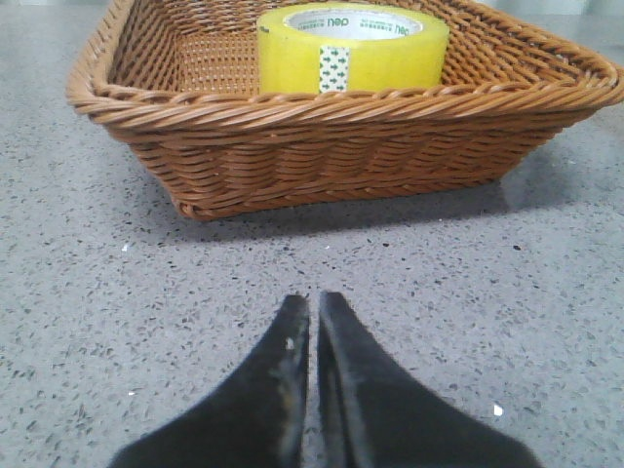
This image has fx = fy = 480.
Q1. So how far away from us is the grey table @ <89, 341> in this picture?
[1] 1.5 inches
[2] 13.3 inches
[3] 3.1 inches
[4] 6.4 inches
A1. [4]

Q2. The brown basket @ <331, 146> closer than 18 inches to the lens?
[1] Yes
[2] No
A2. [1]

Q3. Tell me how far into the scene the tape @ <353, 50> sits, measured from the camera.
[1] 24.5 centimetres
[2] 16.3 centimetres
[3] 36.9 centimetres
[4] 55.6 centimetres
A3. [1]

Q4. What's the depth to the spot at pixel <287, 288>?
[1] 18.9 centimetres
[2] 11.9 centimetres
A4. [1]

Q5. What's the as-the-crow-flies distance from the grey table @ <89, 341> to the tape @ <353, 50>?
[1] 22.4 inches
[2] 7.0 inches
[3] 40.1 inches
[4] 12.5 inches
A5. [2]

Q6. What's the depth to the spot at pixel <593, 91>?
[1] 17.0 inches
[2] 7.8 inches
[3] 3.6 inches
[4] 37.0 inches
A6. [2]

